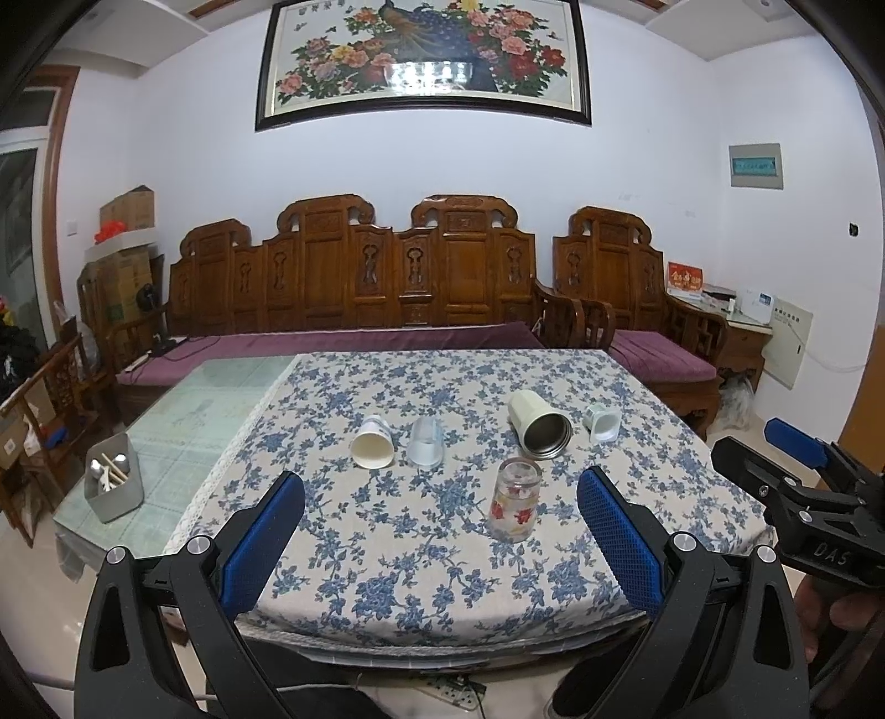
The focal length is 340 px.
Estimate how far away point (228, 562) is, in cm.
6.2
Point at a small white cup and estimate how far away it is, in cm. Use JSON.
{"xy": [603, 420], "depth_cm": 59.4}
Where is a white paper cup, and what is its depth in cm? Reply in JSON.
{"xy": [373, 445], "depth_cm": 53.3}
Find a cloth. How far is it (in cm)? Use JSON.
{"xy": [391, 572], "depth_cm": 36.3}
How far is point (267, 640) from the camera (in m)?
0.30
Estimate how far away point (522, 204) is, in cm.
154.1
